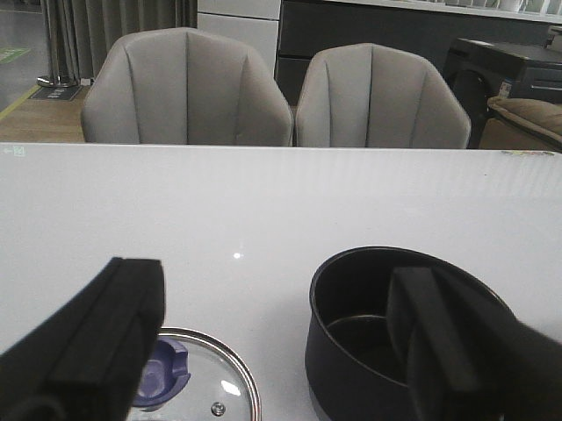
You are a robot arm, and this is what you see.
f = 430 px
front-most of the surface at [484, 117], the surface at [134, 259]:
The surface at [134, 259].
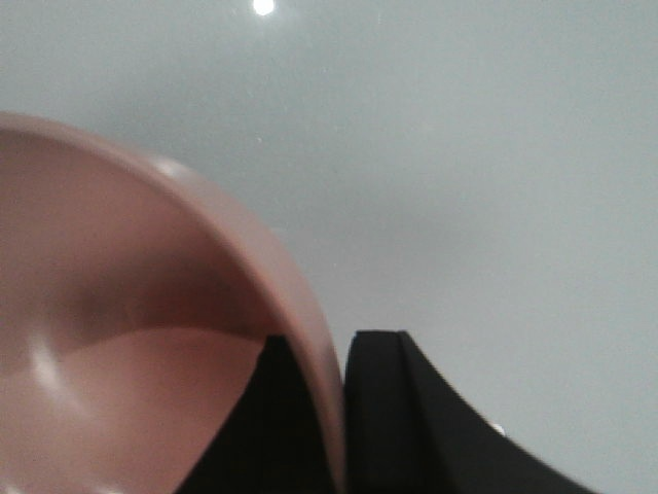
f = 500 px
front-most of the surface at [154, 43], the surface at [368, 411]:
The surface at [368, 411].
